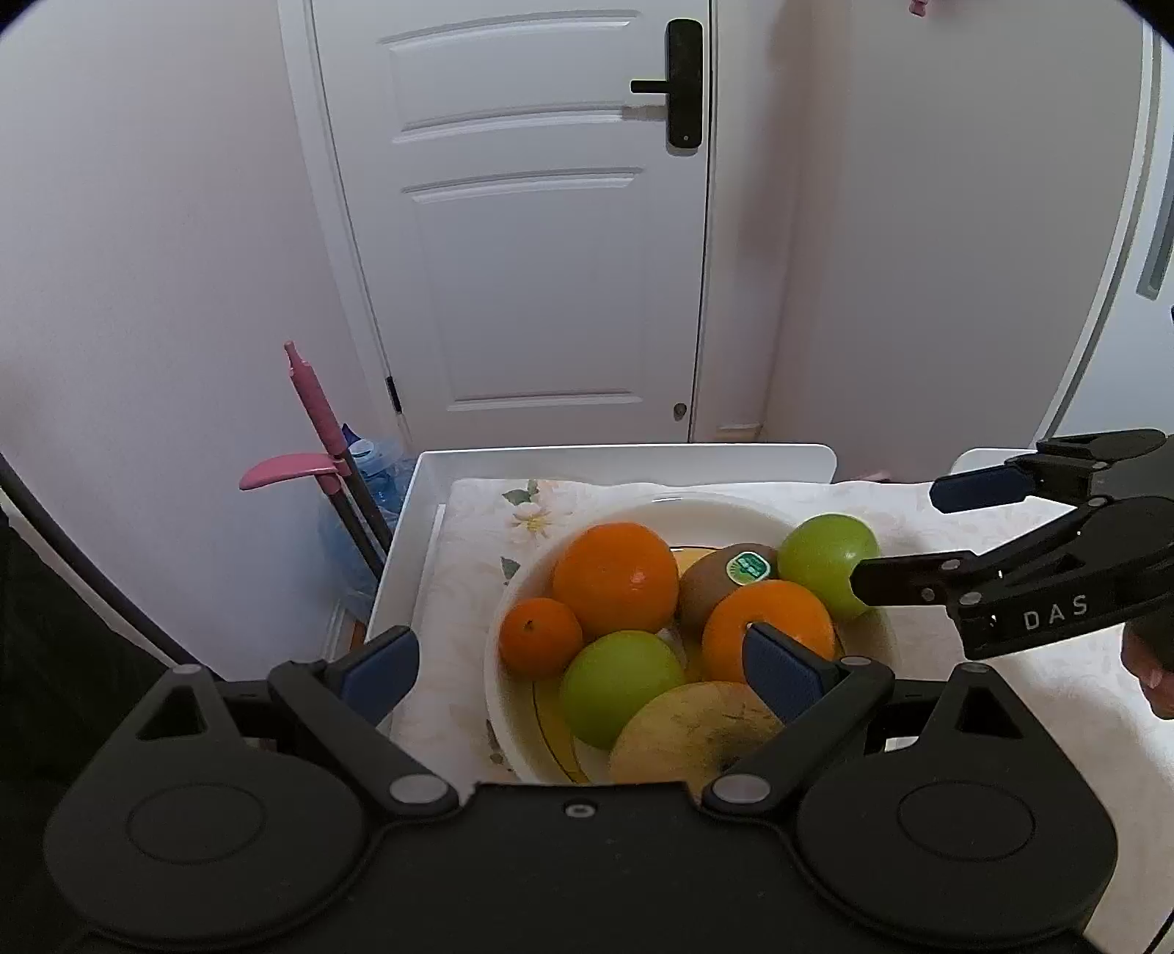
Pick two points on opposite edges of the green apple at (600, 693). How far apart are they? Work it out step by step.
Real size ≈ 5.3 cm
Opposite edges: (567, 724), (662, 640)
Apparent size = √((662 - 567)² + (724 - 640)²) = 127 px
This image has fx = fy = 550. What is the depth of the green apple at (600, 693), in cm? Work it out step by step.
Depth = focal length · real size / apparent size = 550 · 5.3 / 127 = 23.0 cm
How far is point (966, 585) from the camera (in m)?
0.14
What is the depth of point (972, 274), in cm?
46.7
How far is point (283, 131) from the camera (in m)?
0.75
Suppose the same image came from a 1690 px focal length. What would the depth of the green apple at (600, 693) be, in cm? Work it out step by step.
Depth = focal length · real size / apparent size = 1690 · 5.3 / 127 = 70.5 cm
